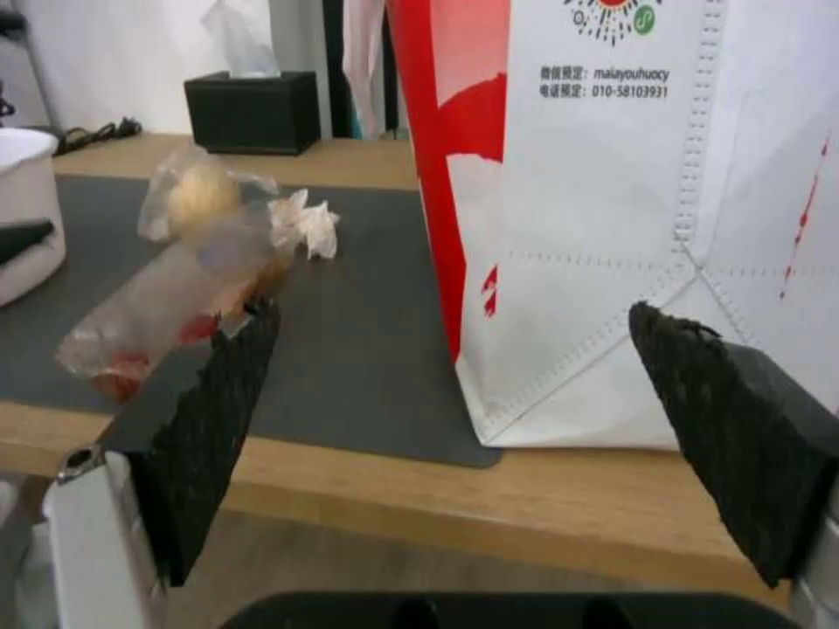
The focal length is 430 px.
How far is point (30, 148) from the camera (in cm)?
45.8
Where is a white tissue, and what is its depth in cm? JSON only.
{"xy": [237, 29], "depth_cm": 74.5}
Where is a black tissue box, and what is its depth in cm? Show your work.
Location: (258, 116)
Opposite edges: (190, 113), (318, 113)
Apparent size = 318 - 190 = 128 px
Actual size ~ 22.9 cm
Distance from the camera = focal length * actual size / apparent size = 430 * 22.9 / 128 = 76.9 cm
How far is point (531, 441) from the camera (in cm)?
26.6
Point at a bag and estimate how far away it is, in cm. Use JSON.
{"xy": [619, 151], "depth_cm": 20.7}
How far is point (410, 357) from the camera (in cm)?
34.1
